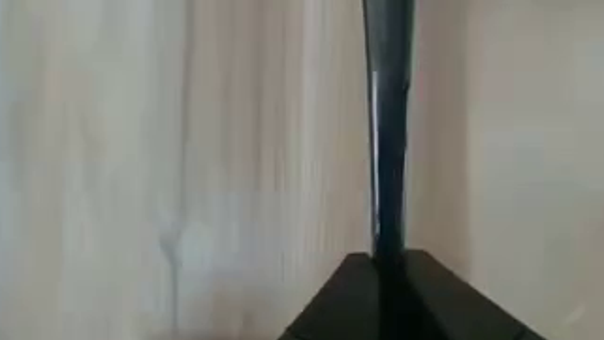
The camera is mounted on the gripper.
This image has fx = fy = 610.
Query: distance from camera to the spot at (106, 211)?
Result: That's 6.6 inches.
Query: what is distance of the spot at (283, 68) to the camera
Result: It's 6.6 inches away.
Query: What's the camera depth reading for the spot at (157, 258)?
Result: About 6.5 inches.
